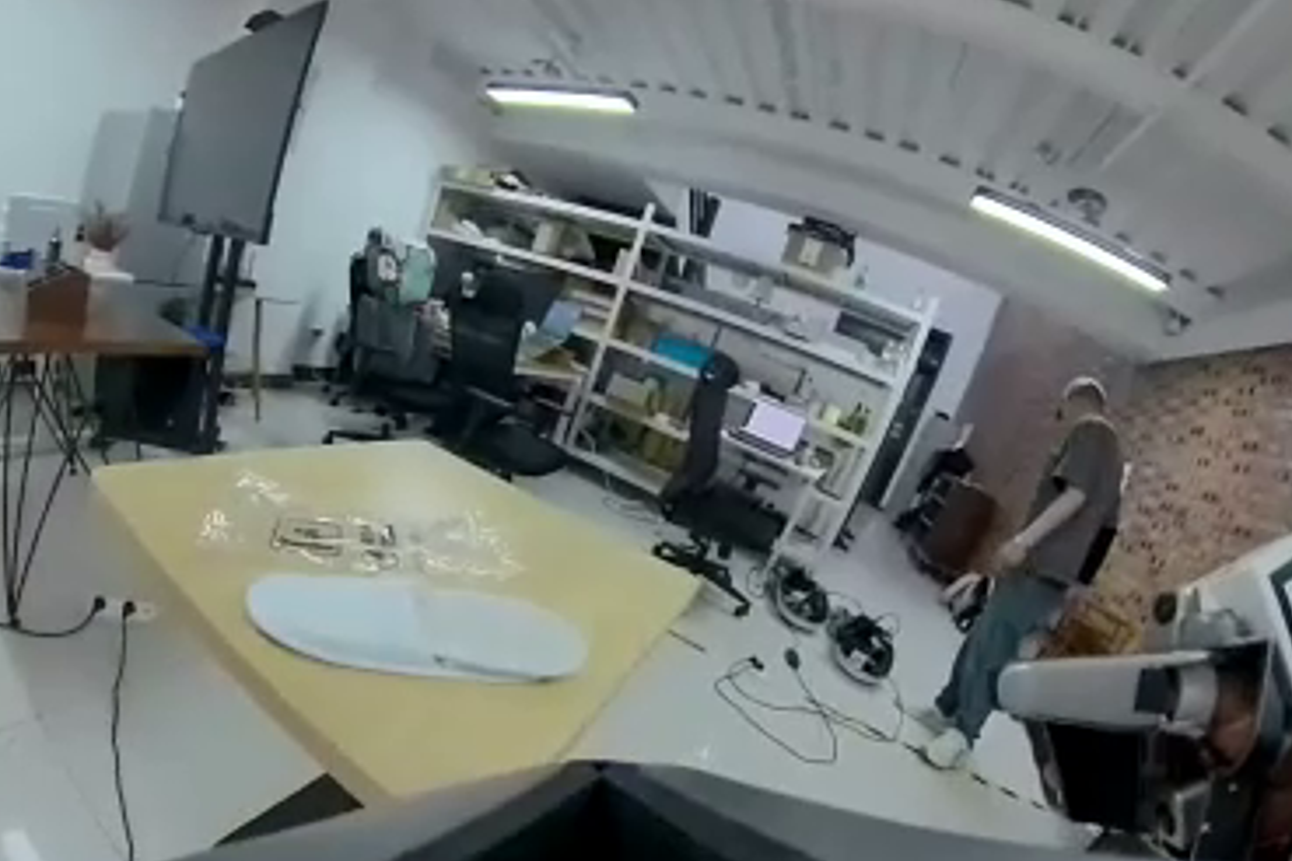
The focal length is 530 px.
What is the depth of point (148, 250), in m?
1.709
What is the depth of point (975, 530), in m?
4.852
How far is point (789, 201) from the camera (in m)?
3.341
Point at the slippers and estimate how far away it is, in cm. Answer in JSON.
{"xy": [411, 628], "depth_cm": 43.3}
